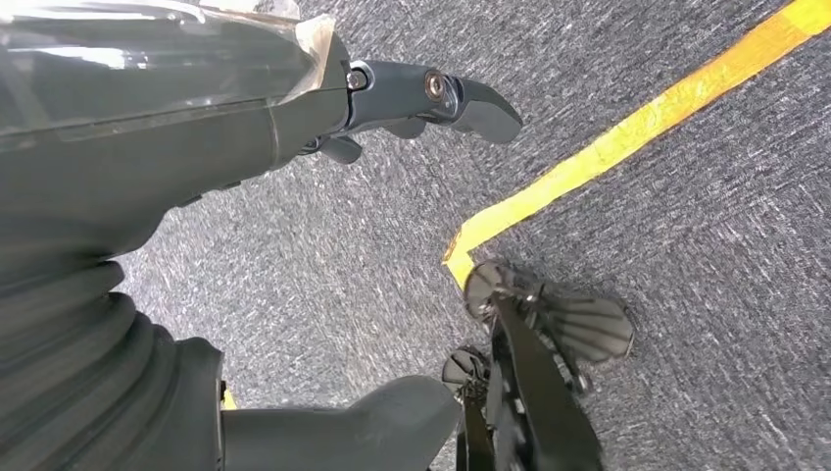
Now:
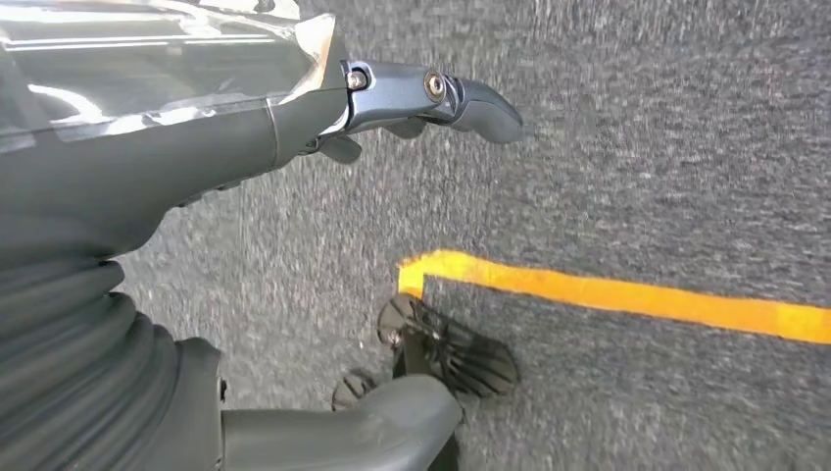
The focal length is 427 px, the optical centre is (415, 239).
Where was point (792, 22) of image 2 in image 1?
out of view
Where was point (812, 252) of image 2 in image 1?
out of view
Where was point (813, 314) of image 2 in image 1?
out of view
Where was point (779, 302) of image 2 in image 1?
out of view
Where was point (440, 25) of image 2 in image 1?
out of view
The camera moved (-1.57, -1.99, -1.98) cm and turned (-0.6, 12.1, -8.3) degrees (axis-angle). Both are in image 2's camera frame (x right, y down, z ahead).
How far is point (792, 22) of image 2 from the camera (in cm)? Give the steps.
In image 1: out of view, so can't triangulate
Estimated depth: about 25.6 cm
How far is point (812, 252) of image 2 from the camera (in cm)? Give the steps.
In image 1: out of view, so can't triangulate
Estimated depth: about 26.9 cm
